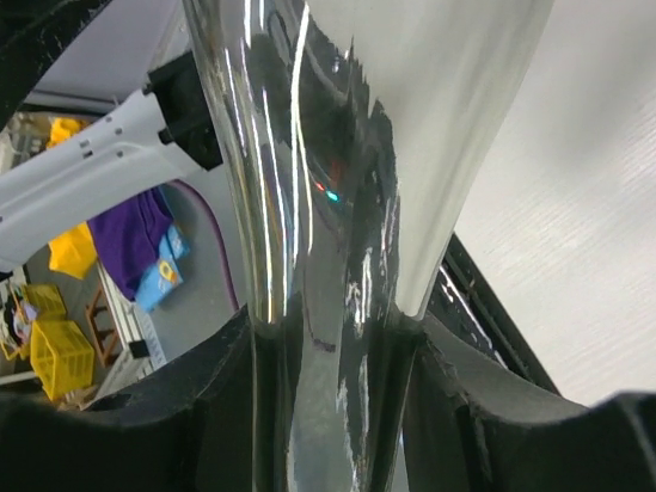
- Please tell me the depth of point x=10, y=61 as seen from the camera.
- around 194 millimeters
- Does point x=349, y=232 appear closer to the camera than point x=29, y=32 in this picture? Answer yes or no.
- yes
- Can you see whether point x=329, y=80 or point x=460, y=289 is farther from the camera?
- point x=460, y=289
- the depth at point x=615, y=44?
- around 303 millimeters
- Now find how far point x=349, y=232 is from point x=333, y=374.
- around 30 millimeters
